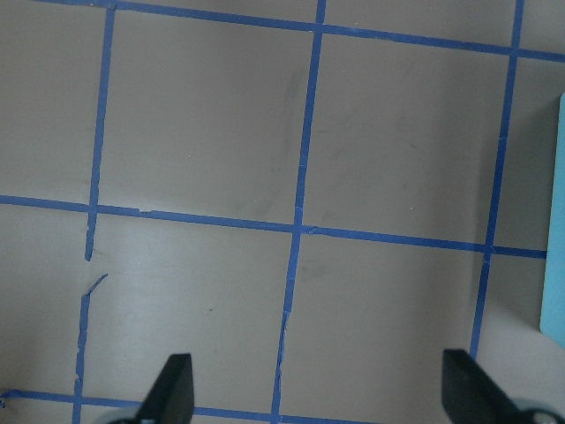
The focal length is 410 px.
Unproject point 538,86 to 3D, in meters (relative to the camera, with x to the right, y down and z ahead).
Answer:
(0.310, -0.153, 0.497)

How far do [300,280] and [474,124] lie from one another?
28.4 centimetres

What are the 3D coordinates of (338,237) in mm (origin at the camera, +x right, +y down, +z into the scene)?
(66, 31, 503)

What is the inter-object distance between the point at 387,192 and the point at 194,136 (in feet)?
0.794

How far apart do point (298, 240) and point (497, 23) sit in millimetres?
354

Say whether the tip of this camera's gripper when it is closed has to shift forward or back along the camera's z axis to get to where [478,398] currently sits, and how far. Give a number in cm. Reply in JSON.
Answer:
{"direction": "back", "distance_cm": 4.3}

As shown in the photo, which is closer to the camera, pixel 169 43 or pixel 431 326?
pixel 169 43

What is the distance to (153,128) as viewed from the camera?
48.9 cm

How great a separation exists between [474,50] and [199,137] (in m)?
0.346

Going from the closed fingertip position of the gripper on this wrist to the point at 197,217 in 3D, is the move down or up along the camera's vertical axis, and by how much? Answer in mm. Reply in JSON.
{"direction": "up", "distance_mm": 51}

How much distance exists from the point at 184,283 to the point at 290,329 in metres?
0.143

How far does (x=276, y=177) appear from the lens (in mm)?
497

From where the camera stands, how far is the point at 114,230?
19.53 inches

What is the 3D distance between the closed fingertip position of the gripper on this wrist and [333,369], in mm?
384

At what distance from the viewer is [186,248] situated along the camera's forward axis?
500 millimetres

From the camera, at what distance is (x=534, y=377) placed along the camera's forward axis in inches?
20.56

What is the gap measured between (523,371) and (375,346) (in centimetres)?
19.4

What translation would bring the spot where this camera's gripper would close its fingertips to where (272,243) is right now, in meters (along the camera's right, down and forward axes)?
(-0.026, -0.019, 0.342)

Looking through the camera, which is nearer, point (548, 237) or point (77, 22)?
point (77, 22)

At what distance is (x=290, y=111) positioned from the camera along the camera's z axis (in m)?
0.492

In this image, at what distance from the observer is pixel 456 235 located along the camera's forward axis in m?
0.507

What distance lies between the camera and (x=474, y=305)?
1.685 ft

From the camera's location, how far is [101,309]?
1.647ft

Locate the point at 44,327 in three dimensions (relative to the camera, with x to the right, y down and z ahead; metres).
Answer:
(-0.294, 0.141, 0.502)
